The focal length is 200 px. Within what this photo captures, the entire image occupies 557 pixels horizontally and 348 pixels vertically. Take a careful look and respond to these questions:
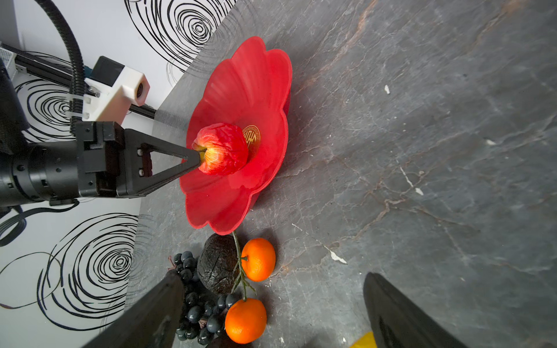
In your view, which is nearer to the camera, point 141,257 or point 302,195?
point 302,195

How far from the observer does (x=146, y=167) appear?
0.224m

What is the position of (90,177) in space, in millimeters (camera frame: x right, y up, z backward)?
(-163, -4, -174)

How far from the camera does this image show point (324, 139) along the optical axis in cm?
21.2

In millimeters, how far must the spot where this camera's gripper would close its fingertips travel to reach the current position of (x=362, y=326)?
114

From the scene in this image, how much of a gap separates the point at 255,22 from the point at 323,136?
29.1 cm

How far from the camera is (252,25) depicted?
37.5cm

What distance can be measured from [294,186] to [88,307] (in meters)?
0.755

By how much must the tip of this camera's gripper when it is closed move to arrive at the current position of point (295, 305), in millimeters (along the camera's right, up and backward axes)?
(24, -76, -104)

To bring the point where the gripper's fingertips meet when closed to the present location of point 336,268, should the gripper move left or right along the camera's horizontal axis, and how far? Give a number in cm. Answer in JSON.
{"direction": "right", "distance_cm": 6.0}

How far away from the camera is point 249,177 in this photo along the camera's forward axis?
285 millimetres

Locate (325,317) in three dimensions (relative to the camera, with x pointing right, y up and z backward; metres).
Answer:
(0.048, -0.122, -0.175)

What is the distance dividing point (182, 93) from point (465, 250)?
26.19 inches

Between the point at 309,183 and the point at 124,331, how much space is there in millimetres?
180

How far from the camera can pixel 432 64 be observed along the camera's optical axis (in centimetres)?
15.7

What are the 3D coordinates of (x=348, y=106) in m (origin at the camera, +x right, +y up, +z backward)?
(0.079, 0.064, -0.200)

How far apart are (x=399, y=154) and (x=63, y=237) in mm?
853

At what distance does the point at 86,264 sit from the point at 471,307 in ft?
2.809

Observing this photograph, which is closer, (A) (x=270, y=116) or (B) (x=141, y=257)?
(A) (x=270, y=116)

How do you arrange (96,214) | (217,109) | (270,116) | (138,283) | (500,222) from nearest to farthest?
1. (500,222)
2. (270,116)
3. (217,109)
4. (138,283)
5. (96,214)

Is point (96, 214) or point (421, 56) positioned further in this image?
point (96, 214)

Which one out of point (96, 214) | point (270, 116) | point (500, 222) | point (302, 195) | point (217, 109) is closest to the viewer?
point (500, 222)

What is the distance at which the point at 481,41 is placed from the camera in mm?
139

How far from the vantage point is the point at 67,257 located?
0.569 metres

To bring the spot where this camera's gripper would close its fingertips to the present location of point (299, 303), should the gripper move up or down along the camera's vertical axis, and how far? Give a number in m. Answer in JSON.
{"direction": "down", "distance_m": 0.072}

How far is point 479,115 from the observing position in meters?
0.132

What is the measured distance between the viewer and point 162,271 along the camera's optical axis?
0.440m
